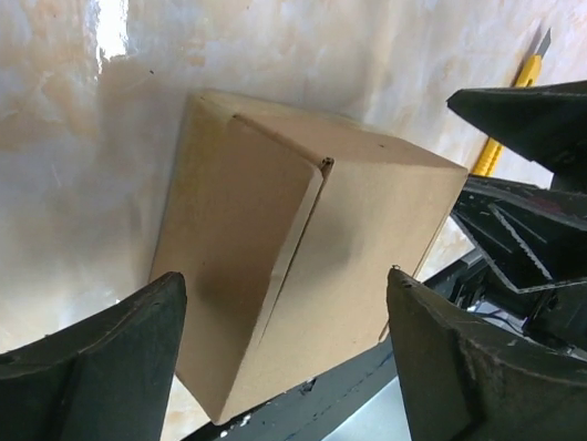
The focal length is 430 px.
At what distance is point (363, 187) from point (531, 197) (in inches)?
3.85

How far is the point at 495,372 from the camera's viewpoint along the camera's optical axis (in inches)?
2.84

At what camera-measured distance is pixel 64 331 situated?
91 mm

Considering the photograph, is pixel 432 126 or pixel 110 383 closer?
pixel 110 383

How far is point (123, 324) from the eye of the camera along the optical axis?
0.095 m

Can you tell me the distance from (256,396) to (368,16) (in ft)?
0.557

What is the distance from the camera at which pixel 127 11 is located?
0.409 ft

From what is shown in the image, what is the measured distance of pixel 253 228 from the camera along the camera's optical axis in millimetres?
131

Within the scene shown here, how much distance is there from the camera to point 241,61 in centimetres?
16.1

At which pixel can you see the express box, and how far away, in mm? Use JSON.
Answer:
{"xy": [297, 259], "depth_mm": 132}

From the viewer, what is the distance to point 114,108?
135mm

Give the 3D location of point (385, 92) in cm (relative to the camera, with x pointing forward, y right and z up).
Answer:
(23.6, 5.0, 6.9)

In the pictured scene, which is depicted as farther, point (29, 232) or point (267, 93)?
point (267, 93)

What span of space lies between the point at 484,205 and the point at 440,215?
2.9 cm

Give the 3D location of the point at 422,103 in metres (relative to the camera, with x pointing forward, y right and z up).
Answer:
(0.269, 0.079, 0.072)

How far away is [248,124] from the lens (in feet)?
0.433

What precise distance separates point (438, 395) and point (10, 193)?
0.421ft

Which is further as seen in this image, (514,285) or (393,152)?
(514,285)
